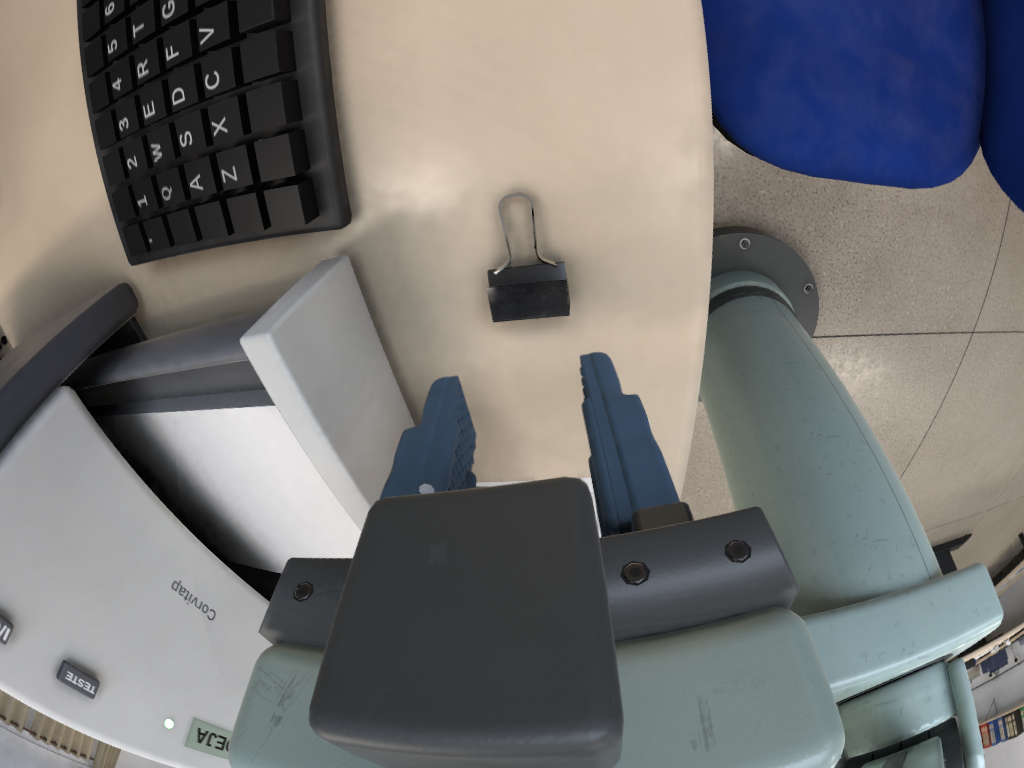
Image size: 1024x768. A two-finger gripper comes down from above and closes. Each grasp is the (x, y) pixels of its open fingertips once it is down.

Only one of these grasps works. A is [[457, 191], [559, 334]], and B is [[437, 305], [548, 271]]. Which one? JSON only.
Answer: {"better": "A", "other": "finger_hits_object"}

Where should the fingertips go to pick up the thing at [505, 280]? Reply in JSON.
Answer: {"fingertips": [[443, 278], [615, 273]]}

